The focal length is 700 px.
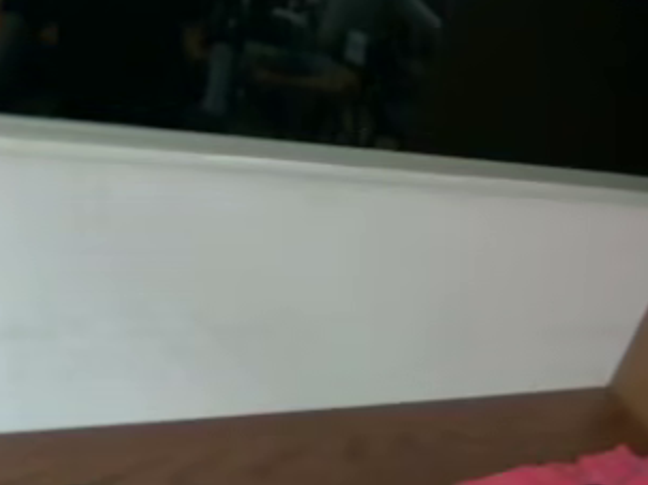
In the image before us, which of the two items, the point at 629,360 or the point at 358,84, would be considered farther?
the point at 629,360

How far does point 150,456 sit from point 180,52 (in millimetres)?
479

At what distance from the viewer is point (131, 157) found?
73.4cm

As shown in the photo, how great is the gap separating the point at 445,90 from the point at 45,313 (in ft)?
1.805

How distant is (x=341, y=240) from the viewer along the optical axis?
0.878 m

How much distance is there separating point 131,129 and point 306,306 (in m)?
0.313

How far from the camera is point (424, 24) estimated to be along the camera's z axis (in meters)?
0.837

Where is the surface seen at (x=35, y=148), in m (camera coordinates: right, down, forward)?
(-0.285, -0.093, 0.696)

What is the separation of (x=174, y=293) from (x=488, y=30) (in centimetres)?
50.3

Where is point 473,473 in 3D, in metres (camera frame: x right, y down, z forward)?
(0.208, 0.321, 0.945)

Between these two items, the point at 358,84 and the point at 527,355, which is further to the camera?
the point at 527,355

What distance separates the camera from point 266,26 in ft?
2.534

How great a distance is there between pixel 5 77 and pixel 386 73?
0.420 metres

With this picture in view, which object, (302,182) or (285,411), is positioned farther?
(285,411)

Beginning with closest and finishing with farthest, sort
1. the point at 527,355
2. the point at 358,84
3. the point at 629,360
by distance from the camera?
the point at 358,84 → the point at 527,355 → the point at 629,360

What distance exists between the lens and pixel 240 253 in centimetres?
83.4

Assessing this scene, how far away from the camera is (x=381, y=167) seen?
0.860 m

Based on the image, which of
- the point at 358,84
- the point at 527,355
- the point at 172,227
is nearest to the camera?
the point at 172,227

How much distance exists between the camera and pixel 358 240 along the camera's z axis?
0.887 m

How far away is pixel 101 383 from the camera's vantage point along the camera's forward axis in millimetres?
848

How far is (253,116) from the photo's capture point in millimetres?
814

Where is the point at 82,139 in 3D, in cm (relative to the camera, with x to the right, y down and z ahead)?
(-24.6, -10.4, 71.7)

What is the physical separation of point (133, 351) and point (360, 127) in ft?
1.282
